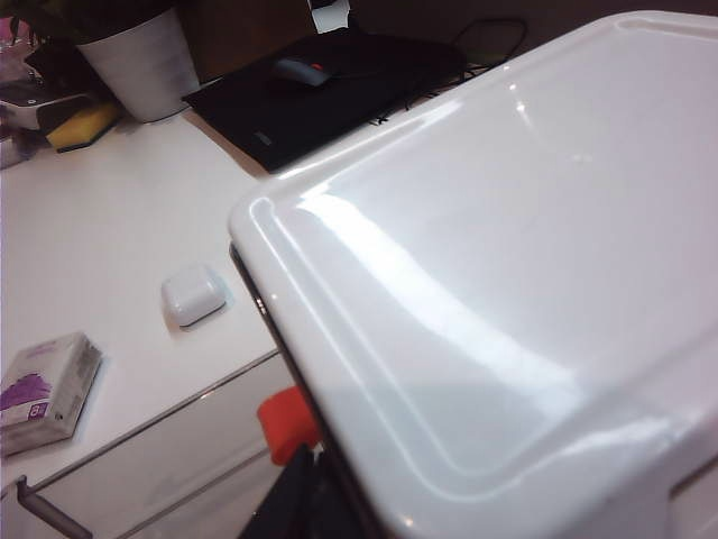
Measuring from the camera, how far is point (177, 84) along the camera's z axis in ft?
2.658

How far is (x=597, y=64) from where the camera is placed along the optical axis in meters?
0.162

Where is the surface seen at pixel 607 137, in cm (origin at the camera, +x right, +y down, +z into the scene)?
(6.0, -3.2, 12.7)

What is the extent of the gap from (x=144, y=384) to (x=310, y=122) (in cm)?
33.8

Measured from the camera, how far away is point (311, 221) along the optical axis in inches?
5.41

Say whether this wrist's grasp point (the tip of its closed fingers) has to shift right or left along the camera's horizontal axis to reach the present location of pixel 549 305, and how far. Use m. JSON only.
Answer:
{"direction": "right", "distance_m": 0.042}

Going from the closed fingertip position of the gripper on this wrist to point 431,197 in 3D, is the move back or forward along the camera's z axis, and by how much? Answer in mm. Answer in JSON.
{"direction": "forward", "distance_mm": 35}

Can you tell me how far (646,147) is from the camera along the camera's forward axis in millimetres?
120

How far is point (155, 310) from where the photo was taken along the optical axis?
1.353ft

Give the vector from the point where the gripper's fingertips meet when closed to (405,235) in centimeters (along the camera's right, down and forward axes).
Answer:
(1.9, -4.5, 2.6)

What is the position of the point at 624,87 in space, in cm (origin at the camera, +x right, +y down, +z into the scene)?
(7.4, -5.2, 14.7)

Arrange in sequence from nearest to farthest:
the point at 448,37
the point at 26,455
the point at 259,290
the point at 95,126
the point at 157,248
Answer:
the point at 259,290 < the point at 26,455 < the point at 157,248 < the point at 448,37 < the point at 95,126

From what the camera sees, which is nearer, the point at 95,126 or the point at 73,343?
the point at 73,343

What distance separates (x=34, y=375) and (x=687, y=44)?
0.390 metres

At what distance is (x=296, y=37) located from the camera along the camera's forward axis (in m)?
0.902

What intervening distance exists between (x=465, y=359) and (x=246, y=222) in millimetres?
82

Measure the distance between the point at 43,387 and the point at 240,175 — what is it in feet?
1.005

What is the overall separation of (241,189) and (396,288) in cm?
46.1

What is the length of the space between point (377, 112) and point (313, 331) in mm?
498

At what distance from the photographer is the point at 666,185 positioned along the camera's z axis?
0.108m

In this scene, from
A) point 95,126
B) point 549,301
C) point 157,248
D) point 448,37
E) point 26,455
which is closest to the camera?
point 549,301

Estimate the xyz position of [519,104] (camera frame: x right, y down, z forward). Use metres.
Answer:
(0.047, -0.049, 0.155)

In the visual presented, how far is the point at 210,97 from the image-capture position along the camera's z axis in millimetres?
740

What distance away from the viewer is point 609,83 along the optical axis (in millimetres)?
151

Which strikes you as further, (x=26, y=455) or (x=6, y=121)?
(x=6, y=121)

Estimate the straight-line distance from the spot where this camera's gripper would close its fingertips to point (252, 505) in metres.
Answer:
0.187

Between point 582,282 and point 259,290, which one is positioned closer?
point 582,282
